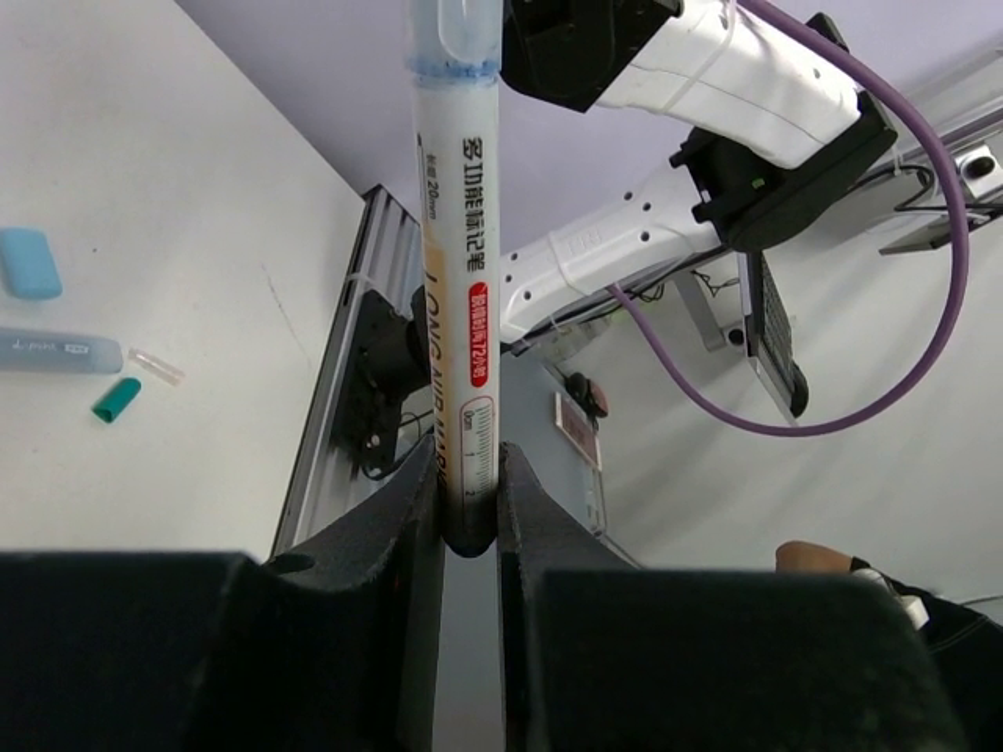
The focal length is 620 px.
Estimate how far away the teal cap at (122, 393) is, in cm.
35.6
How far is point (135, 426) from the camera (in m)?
0.38
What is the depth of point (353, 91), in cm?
68.4
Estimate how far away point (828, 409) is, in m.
1.27
